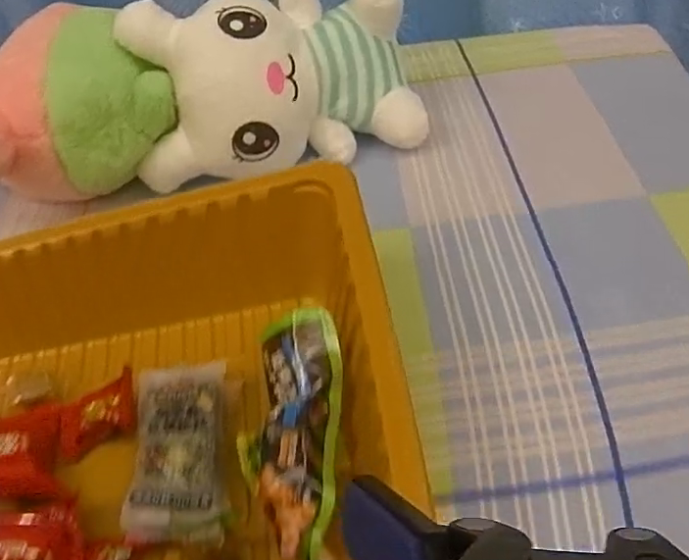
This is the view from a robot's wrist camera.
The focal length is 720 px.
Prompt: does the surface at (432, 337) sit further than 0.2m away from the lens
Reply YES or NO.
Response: YES

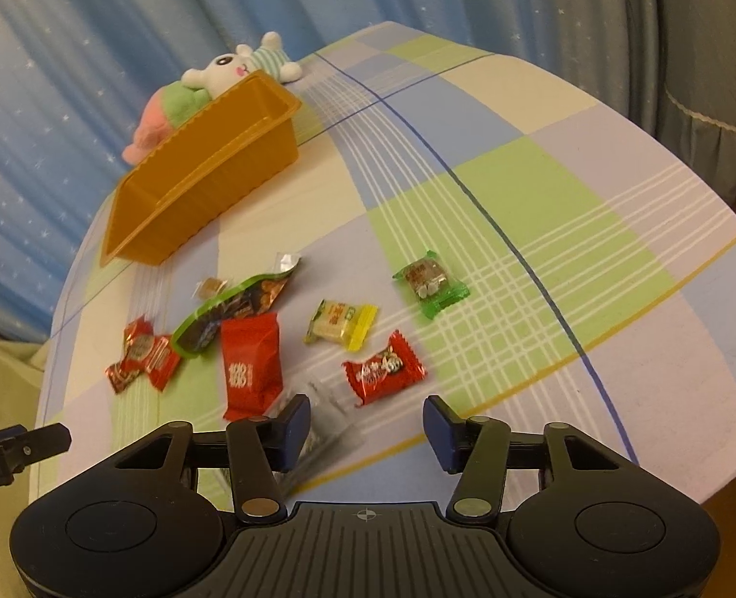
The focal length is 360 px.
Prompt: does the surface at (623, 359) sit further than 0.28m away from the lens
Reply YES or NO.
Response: NO

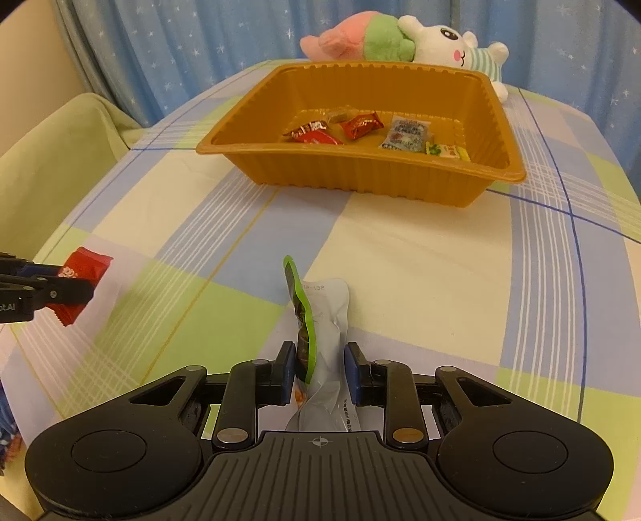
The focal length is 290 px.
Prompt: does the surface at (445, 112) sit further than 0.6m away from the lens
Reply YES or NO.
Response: NO

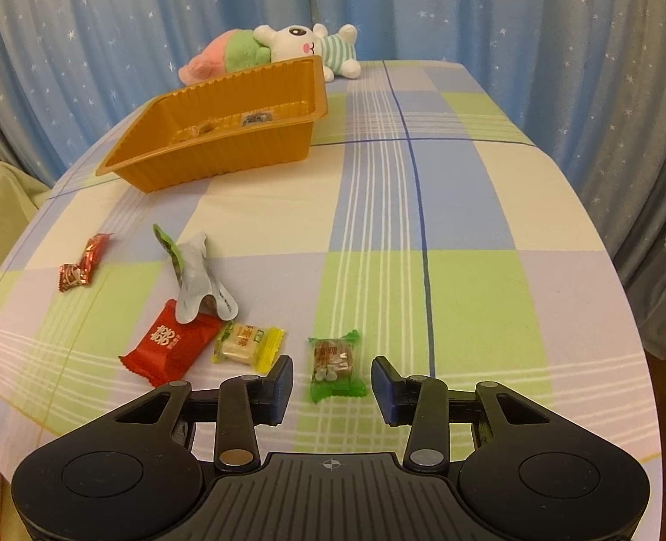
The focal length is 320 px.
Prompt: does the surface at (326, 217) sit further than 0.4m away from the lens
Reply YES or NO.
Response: NO

